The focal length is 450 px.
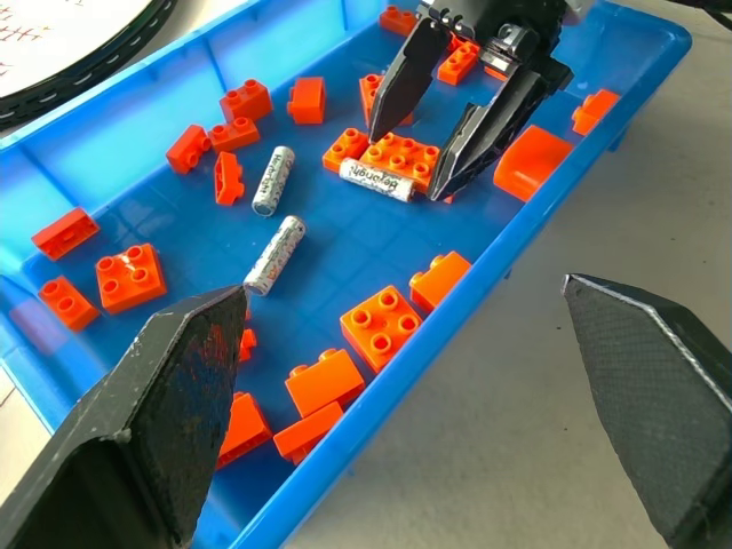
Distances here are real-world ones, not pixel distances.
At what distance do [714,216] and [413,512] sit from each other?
22.0cm

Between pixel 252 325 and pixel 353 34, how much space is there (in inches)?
8.87

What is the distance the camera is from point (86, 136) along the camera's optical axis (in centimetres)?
23.0

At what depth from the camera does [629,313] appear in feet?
0.253

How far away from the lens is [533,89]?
0.193 metres

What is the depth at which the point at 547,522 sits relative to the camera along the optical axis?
17.1 cm

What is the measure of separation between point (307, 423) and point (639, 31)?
26.0cm

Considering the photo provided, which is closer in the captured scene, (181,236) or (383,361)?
(383,361)

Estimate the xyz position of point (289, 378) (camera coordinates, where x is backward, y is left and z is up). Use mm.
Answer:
(-202, 34, -45)

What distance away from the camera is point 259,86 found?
27.3 centimetres

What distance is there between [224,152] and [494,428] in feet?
0.657

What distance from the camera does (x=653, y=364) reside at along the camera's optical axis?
0.071 meters

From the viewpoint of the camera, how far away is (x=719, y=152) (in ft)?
0.858

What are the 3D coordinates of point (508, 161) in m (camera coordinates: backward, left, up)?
(-0.226, -0.072, 0.058)

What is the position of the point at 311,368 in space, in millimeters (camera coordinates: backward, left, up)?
(-190, 23, -39)

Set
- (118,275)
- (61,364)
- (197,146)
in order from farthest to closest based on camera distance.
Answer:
(197,146), (118,275), (61,364)

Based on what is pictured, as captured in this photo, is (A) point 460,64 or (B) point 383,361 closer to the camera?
(B) point 383,361

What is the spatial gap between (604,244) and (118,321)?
0.815 ft

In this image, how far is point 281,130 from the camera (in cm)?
27.9

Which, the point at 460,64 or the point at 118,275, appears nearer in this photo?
the point at 118,275

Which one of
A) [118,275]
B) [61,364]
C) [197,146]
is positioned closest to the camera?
[61,364]

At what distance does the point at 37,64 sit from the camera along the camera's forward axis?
1.040 ft

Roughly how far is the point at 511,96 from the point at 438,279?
8.7 centimetres
